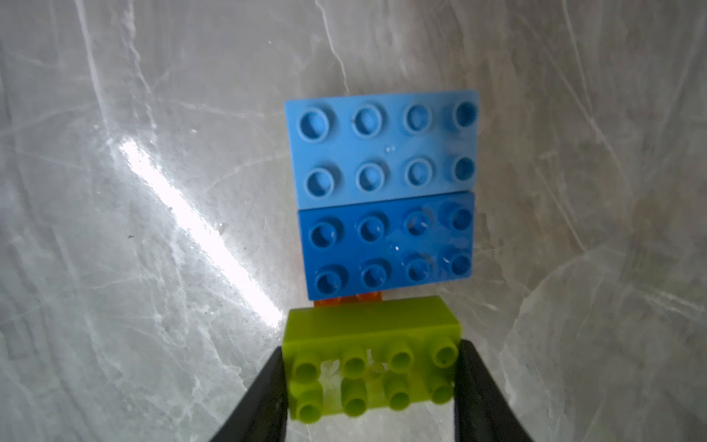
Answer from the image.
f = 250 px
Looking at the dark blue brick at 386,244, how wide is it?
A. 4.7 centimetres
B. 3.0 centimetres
B. 3.0 centimetres
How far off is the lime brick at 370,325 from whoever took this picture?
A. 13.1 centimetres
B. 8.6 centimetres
B. 8.6 centimetres
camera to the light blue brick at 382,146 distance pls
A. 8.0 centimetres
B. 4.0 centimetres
A. 8.0 centimetres
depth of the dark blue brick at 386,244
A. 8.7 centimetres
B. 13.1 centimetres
A. 8.7 centimetres
